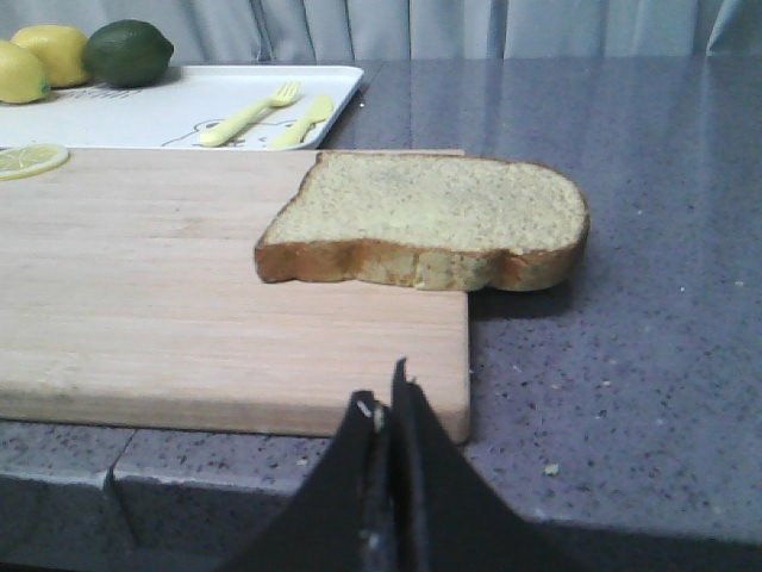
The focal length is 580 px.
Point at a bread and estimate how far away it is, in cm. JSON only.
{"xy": [422, 221], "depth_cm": 26.2}
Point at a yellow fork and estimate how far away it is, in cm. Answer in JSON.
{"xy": [212, 137], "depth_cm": 45.6}
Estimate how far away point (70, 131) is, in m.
0.509
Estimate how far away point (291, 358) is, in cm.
21.1
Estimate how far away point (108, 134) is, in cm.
49.8
